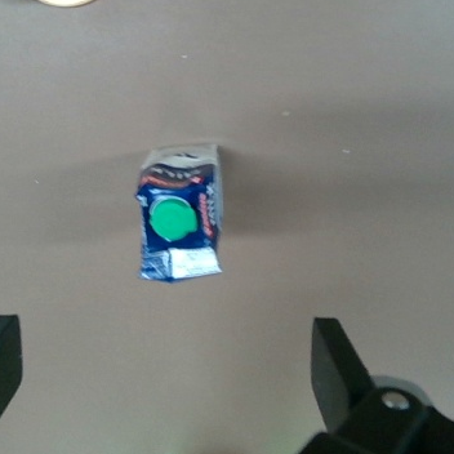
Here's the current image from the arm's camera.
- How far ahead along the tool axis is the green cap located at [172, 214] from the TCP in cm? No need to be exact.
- About 23 cm
